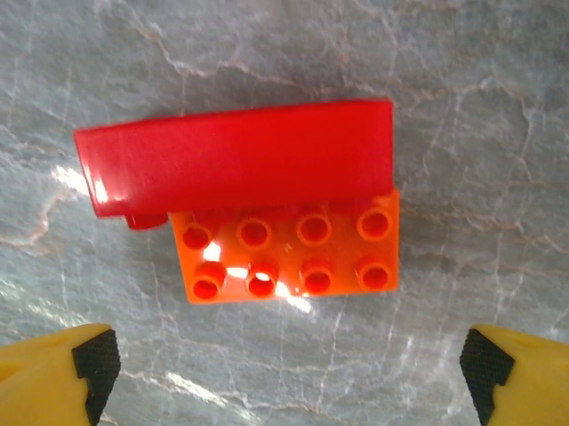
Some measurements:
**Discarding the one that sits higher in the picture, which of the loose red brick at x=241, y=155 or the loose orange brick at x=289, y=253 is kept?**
the loose orange brick

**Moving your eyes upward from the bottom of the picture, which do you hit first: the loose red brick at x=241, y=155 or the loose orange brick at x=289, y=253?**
the loose orange brick

